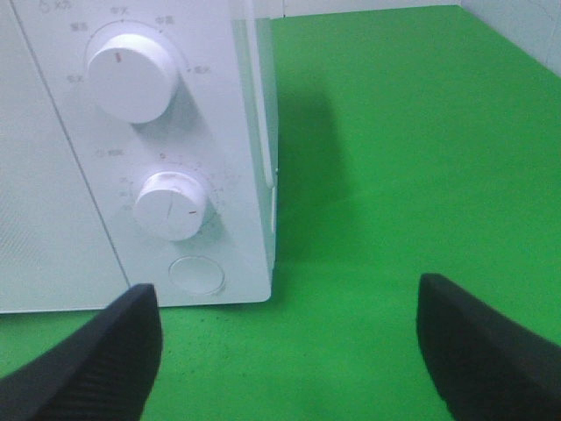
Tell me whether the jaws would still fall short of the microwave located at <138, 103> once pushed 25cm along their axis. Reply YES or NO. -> NO
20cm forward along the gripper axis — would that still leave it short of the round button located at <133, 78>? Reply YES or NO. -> NO
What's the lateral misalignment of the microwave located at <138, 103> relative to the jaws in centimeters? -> left by 6.3cm
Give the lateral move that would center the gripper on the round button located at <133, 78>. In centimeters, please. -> left by 6.3cm
